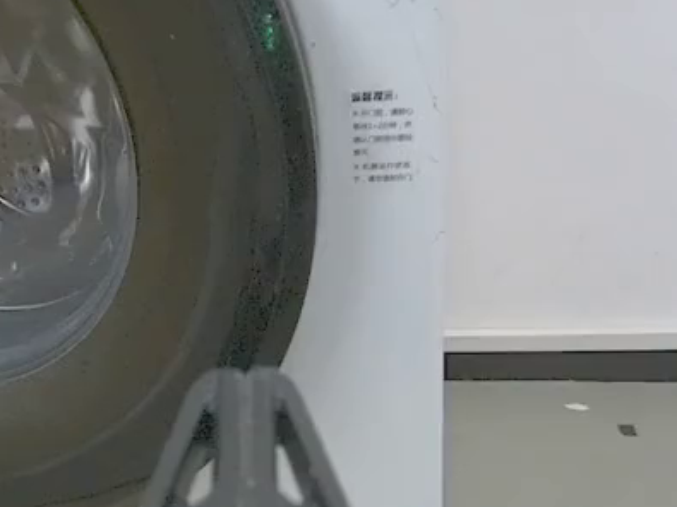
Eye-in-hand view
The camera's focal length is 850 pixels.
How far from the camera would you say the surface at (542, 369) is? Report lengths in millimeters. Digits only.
1049

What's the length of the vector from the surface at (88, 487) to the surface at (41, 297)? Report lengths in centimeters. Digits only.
13

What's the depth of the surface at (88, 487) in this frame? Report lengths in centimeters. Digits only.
49

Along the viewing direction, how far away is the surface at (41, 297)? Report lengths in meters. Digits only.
0.52

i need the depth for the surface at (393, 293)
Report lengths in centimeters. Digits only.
46

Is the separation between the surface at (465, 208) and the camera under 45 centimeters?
No.

